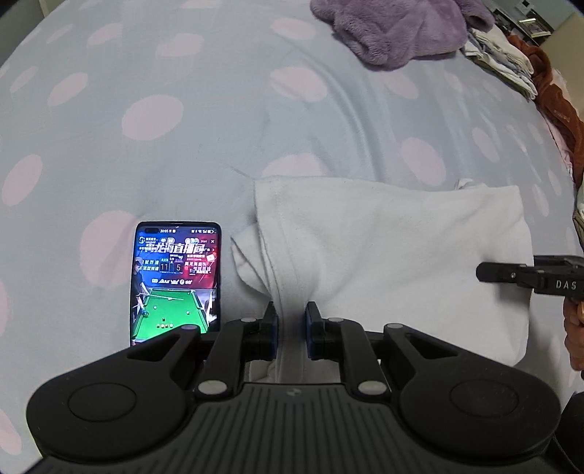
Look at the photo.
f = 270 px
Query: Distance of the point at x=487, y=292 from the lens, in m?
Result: 0.214
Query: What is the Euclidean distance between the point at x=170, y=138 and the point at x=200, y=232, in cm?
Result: 11.0
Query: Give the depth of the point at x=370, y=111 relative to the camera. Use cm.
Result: 30.0
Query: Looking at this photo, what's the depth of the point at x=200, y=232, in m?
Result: 0.203
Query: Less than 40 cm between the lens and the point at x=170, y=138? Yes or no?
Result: yes
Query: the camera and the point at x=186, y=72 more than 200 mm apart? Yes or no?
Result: yes
